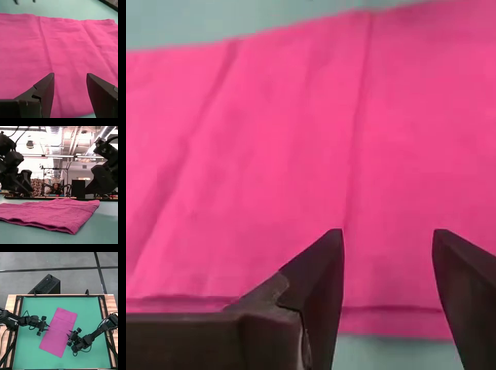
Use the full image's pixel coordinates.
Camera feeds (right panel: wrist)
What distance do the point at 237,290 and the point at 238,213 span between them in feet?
0.149

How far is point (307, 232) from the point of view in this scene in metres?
0.167

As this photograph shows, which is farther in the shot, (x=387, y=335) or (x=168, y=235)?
(x=168, y=235)

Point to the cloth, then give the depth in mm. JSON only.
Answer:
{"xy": [387, 246], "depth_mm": 147}

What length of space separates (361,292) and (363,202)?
46mm

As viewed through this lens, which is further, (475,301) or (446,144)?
(446,144)

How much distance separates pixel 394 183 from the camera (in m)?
0.166

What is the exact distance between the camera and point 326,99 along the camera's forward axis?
22.3 cm

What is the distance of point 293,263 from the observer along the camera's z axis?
0.266 feet

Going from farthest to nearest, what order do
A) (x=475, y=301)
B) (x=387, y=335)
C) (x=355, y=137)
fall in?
(x=355, y=137) → (x=387, y=335) → (x=475, y=301)

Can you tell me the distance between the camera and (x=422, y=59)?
21.7 cm

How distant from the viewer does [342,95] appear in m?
0.220

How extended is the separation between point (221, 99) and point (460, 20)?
0.608ft

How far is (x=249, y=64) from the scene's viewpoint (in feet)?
0.909

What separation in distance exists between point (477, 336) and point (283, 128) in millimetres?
175

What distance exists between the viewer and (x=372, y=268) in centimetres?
14.3

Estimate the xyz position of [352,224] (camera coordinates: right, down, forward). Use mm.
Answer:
(21, 19, 160)

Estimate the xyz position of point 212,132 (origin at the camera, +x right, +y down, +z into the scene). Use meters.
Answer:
(-0.066, -0.035, 0.239)
